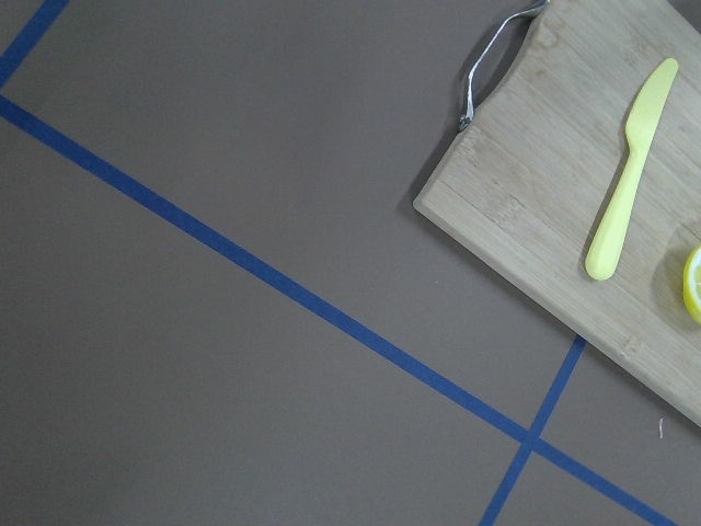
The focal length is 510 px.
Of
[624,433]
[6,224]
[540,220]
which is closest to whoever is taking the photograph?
[6,224]

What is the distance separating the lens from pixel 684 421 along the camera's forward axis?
15.19 inches

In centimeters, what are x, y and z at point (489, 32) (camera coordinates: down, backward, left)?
(-16.0, -34.8, -9.4)

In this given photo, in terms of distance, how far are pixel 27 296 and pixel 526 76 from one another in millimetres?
334

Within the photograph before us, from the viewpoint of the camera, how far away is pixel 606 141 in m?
0.357

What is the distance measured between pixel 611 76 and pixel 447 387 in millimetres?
247

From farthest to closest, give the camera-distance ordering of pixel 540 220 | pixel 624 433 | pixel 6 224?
pixel 624 433, pixel 540 220, pixel 6 224

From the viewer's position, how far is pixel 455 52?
34.2cm

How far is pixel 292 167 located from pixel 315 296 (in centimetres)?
8.1

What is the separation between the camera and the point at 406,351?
1.087 feet

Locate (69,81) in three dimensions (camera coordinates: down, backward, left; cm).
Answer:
(-10.3, -28.4, 15.7)

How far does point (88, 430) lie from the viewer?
11.21 inches

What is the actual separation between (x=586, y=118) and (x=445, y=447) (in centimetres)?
24.5

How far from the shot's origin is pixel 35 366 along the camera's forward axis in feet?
0.913

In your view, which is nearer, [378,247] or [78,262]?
[78,262]

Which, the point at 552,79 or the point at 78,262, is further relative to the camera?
the point at 552,79

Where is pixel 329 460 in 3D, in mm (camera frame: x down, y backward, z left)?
(121, -318, 14)

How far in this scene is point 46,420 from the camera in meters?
0.279

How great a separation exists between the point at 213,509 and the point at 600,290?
0.948 ft

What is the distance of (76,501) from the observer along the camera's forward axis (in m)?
0.283

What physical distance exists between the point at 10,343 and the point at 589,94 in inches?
15.53

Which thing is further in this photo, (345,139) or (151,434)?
(345,139)

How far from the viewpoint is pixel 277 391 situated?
31.0 cm
